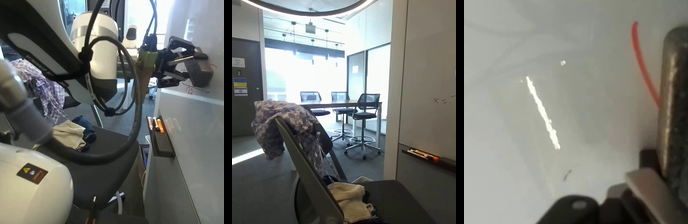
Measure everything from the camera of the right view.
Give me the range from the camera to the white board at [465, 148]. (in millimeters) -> ~167 mm.
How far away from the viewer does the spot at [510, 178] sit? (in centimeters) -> ~17.2 cm.
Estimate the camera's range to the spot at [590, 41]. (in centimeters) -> ~14.6 cm.
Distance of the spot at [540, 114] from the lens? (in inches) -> ~6.3 in.
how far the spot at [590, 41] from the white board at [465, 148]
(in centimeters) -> ~6.8 cm.
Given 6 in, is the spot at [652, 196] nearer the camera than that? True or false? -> True.
